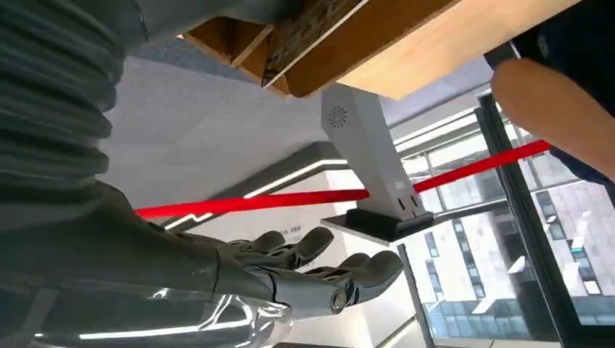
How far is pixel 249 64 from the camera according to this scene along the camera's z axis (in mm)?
140

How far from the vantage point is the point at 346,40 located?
0.133 m

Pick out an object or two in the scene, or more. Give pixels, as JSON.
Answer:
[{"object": "box", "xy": [304, 32]}]
